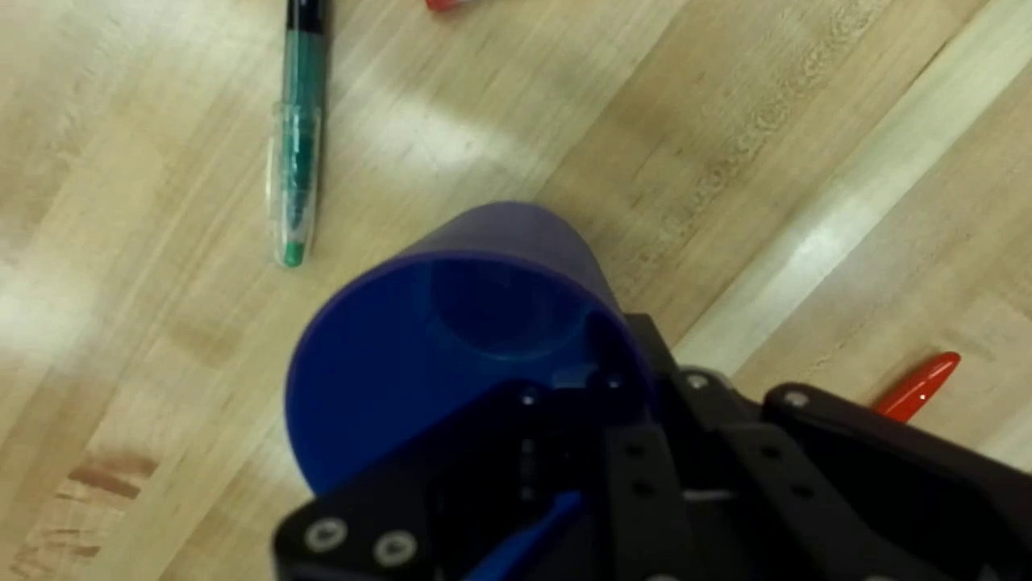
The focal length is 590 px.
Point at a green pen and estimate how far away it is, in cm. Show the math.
Location: (299, 133)
Opposite edges: (276, 130), (323, 135)
Span in pixels = sqrt((323 - 276)^2 + (135 - 130)^2) = 47 px
True span: about 1.5 cm
Distance from the camera = focal length * true span / span in pixels = 590 * 1.5 / 47 = 18.8 cm
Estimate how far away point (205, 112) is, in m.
0.205
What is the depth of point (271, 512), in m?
0.250
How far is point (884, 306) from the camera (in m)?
0.228
